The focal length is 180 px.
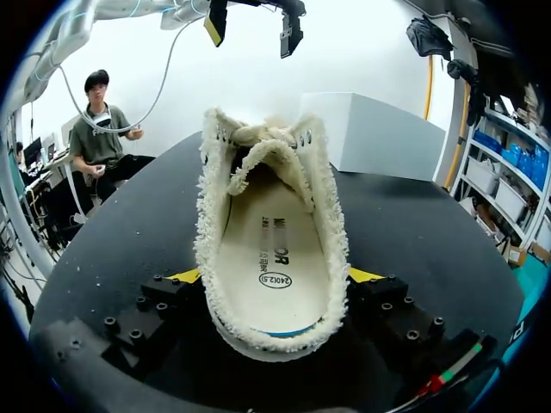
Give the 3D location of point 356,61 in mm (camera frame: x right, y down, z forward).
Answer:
(647, -1155, 1009)

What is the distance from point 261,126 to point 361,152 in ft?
0.659

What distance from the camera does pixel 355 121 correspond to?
254 millimetres

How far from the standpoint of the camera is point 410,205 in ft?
0.737

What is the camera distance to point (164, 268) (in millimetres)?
116

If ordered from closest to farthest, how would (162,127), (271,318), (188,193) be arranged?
1. (271,318)
2. (188,193)
3. (162,127)

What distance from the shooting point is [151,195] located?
0.201 meters

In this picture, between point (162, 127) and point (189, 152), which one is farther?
point (162, 127)

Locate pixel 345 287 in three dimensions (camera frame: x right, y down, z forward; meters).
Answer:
(0.031, 0.037, 0.071)

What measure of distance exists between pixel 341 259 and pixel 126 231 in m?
0.199

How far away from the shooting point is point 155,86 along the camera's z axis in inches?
42.09

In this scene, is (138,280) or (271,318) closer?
(271,318)

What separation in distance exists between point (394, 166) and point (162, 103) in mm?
1725

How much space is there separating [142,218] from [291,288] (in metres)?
0.177

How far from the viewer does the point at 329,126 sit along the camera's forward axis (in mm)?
332

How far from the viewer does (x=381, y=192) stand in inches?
9.88

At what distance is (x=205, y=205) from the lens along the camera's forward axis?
8.3 cm
